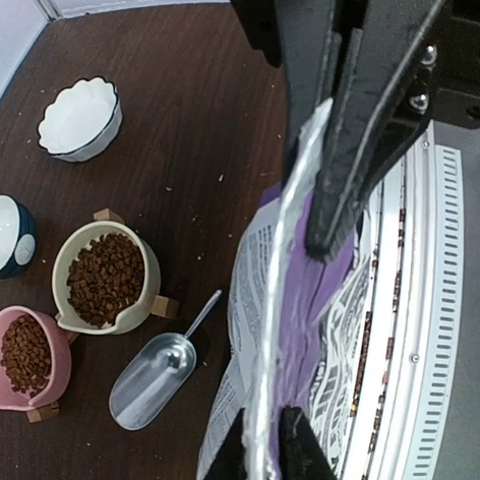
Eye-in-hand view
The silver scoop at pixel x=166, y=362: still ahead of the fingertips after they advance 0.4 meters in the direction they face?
No.

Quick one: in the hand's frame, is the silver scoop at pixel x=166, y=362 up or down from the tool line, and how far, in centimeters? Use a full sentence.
The up/down move of the end effector in its own frame that lines it up with the silver scoop at pixel x=166, y=362 is 16.9 centimeters down.

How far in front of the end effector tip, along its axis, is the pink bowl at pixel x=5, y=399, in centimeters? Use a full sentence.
The pink bowl at pixel x=5, y=399 lies ahead of the gripper tips, along the gripper axis, by 13.6 centimeters.

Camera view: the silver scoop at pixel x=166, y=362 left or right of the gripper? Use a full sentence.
To grasp the silver scoop at pixel x=166, y=362, the jaws have to slide left.

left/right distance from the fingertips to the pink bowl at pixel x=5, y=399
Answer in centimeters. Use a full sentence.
With respect to the gripper tips, the lateral displacement of the pink bowl at pixel x=5, y=399 is 32.3 centimeters to the left.

